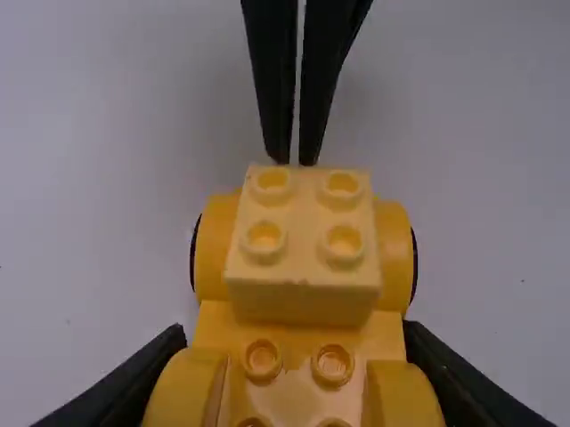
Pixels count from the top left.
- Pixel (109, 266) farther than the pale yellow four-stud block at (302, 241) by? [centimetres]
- Around 4.0 cm
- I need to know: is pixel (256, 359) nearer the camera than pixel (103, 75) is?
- Yep
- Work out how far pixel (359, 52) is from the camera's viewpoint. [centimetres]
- Around 20.3 cm
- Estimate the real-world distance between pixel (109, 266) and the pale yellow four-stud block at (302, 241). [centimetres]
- Around 7.5 cm
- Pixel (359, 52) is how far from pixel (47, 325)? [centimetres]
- Around 19.8 cm
